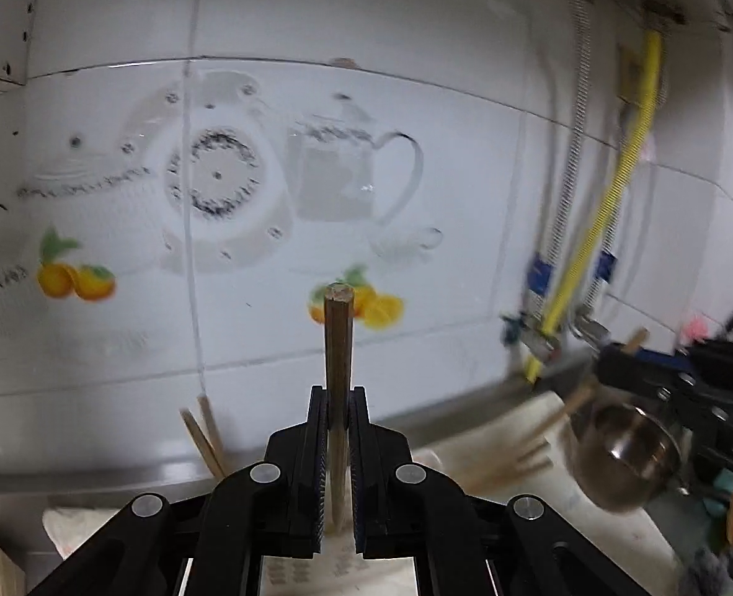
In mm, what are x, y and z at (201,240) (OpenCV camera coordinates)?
(-121, -43, 261)

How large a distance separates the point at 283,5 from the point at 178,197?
0.533ft

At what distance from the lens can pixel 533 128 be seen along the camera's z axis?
367 millimetres

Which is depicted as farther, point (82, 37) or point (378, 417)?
point (378, 417)

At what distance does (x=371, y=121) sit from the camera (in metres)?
0.284

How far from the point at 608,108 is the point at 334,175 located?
432 millimetres

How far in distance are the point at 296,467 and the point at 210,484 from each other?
0.997ft

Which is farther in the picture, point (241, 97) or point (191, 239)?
point (191, 239)

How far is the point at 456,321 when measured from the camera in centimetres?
42.6

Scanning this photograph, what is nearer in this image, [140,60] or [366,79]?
[140,60]

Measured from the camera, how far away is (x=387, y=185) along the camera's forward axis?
0.315 m

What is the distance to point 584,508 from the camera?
42.3cm

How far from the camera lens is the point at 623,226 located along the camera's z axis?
21.15 inches

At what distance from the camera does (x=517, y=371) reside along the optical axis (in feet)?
1.781

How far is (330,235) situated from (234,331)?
0.370 feet

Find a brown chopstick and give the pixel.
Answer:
(338,335)

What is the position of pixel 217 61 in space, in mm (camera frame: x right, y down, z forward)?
(-100, -164, 212)

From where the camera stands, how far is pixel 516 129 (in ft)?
1.171
